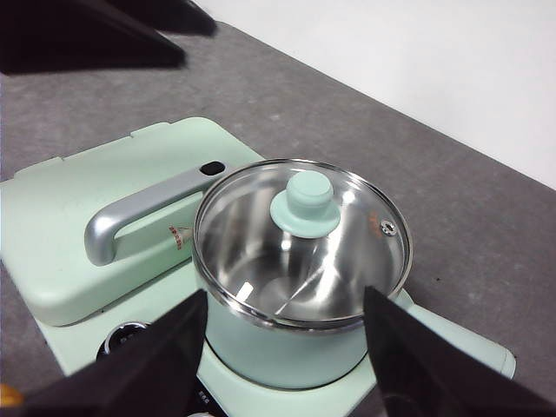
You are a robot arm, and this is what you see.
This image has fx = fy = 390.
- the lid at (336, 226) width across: 15.3 cm
